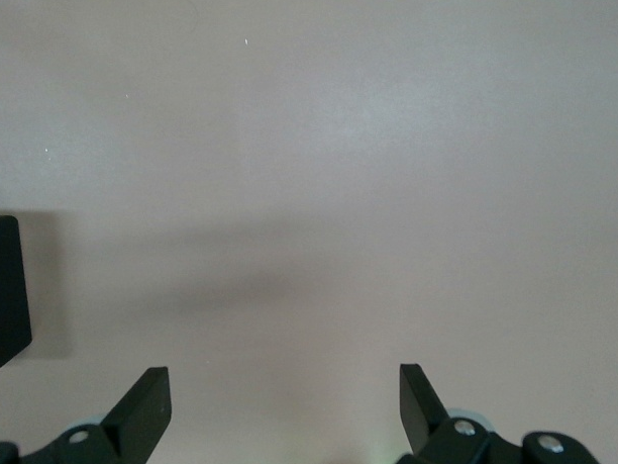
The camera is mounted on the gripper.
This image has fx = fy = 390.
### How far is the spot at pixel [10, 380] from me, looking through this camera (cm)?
68.1

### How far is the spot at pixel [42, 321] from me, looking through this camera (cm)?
66.0

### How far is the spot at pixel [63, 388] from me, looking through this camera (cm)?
68.2

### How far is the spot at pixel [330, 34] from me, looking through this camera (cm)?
56.1

